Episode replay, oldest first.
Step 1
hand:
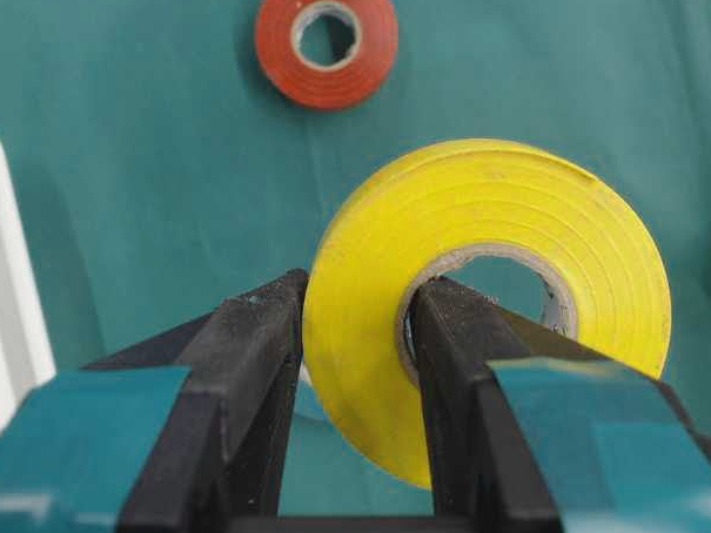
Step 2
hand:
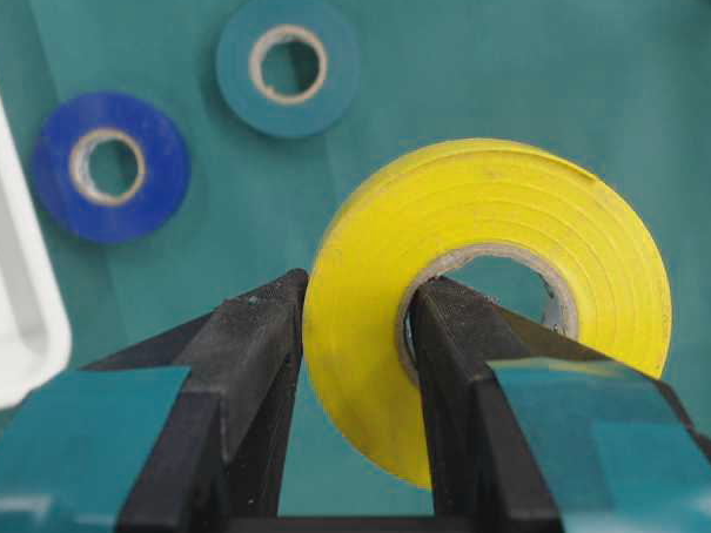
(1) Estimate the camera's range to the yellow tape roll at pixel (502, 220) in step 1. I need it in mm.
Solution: 143 millimetres
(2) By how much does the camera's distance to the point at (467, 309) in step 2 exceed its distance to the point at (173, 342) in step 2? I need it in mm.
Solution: 20 millimetres
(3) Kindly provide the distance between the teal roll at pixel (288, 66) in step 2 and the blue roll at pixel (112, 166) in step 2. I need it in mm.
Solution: 105 millimetres
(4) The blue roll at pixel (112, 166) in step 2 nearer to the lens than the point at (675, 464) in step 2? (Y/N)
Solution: N
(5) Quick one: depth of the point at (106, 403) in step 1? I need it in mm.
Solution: 90 millimetres
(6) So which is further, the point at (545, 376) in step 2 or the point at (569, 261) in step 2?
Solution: the point at (569, 261) in step 2
